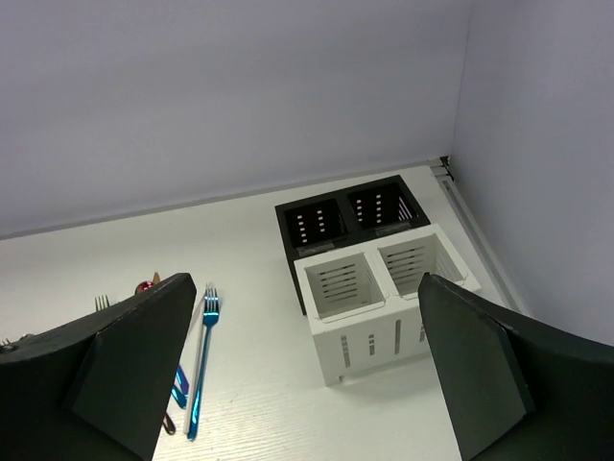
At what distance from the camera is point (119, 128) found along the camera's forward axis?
2.224 feet

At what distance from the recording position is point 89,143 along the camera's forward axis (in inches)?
27.33

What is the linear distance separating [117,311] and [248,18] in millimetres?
584

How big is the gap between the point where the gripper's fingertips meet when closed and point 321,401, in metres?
0.375

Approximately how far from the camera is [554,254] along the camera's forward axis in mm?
485

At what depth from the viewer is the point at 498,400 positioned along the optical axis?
8.6 cm

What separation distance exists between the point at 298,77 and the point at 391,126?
0.207 meters

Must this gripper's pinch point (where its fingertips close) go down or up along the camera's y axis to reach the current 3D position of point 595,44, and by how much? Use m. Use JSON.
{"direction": "up", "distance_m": 0.201}

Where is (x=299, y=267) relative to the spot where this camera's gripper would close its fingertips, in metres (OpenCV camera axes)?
(-0.005, 0.025, 0.305)

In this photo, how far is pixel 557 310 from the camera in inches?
19.42

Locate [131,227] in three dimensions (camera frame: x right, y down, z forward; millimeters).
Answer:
(-344, -4, 755)

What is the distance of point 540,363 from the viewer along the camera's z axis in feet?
0.232

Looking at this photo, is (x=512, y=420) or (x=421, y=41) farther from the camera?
(x=421, y=41)

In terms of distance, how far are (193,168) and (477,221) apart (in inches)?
21.92

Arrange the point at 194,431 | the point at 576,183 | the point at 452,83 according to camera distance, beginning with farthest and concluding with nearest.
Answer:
1. the point at 452,83
2. the point at 194,431
3. the point at 576,183

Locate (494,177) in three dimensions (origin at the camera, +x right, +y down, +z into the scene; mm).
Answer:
(310, -84, 610)

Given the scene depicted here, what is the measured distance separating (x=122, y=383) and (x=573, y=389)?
0.316 ft

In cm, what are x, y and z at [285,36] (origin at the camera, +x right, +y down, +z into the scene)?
(-2.9, -30.5, 59.5)

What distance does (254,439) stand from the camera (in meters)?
0.449

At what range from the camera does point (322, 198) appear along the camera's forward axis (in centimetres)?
53.6

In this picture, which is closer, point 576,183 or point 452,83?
point 576,183

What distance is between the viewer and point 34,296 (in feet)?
2.175

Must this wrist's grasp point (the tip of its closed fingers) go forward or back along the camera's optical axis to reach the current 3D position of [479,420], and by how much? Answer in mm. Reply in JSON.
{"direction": "back", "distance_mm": 53}

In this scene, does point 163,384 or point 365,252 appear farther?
point 365,252

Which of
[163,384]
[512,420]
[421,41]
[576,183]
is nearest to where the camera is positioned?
[512,420]

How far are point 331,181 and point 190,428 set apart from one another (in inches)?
20.30

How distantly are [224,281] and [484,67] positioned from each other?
0.536 metres
